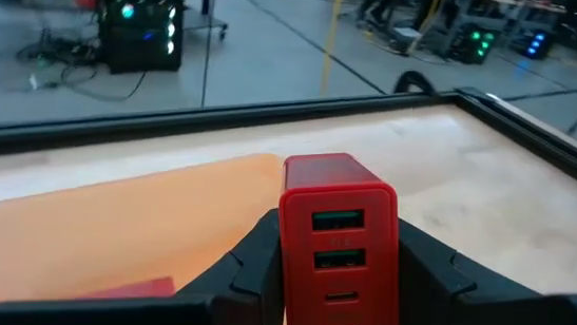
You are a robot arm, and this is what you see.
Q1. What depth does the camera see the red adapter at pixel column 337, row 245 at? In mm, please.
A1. 79mm

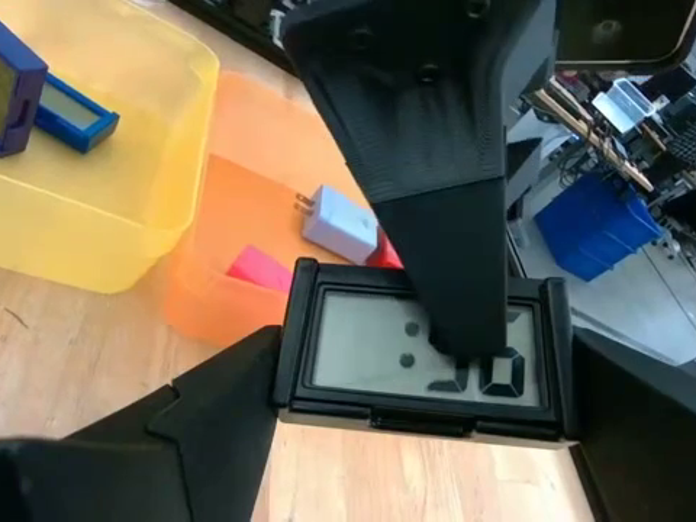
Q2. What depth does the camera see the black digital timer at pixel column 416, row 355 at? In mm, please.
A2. 93mm

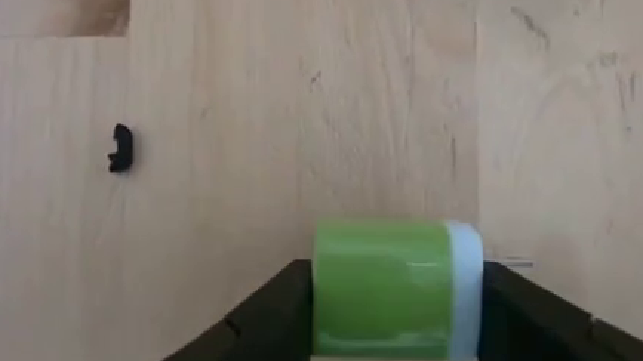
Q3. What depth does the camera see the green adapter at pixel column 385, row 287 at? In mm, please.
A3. 93mm

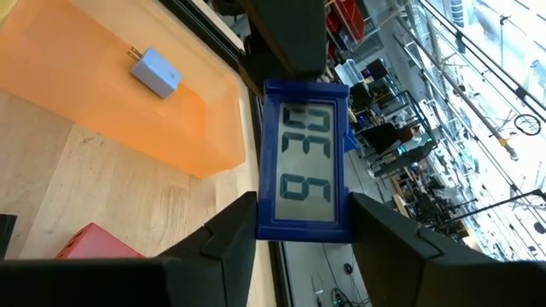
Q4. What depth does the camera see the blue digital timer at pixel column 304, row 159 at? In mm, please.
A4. 103mm

